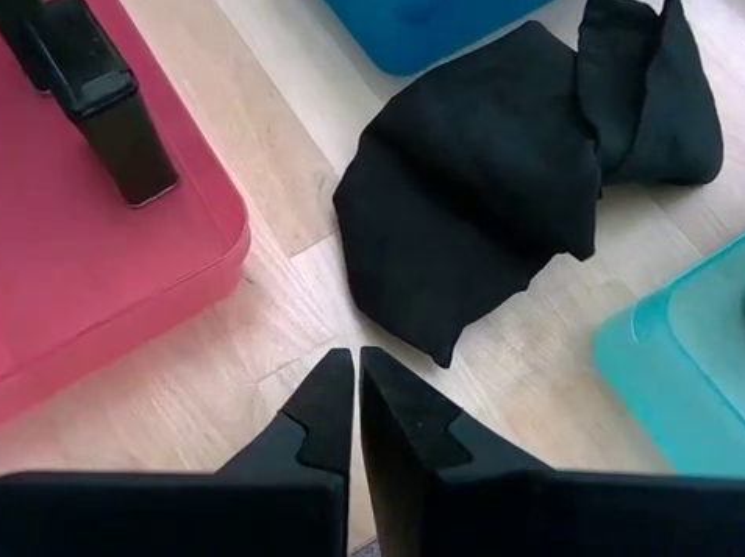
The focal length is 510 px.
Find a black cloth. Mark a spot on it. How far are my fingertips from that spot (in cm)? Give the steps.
Where the fingertips would meet: at (351, 364), depth ≈ 10.9 cm
Black cloth: at (536, 122), depth ≈ 22.6 cm
Forward = object depth − fingertip depth = 22.6 − 10.9 = 11.7 cm
Right of the fingertips ≈ 9.5 cm
Down from the fingertips ≈ -8.9 cm
Total distance = √(forward² + right² + down²) = √(11.7² + 9.5² + (-8.9)²) = 17.5 cm
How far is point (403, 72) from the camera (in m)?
0.29
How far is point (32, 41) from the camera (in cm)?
19.9
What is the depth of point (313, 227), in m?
0.27
